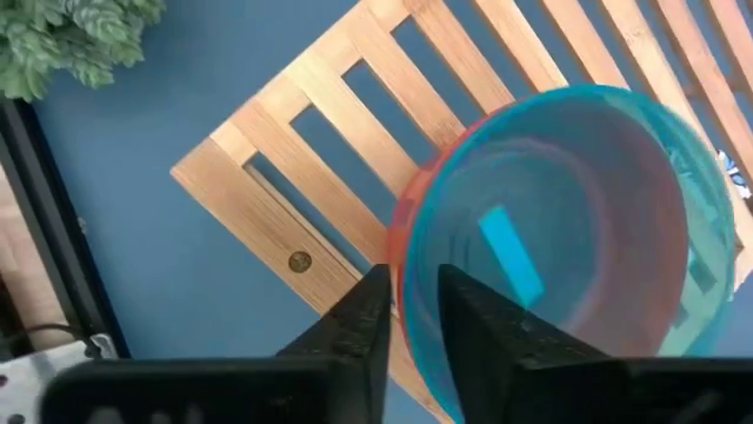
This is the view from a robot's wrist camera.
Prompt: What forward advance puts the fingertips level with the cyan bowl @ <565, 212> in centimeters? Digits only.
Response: 5.2

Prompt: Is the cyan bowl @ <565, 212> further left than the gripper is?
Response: no

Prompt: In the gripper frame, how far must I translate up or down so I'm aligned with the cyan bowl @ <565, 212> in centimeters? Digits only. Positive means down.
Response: -0.3

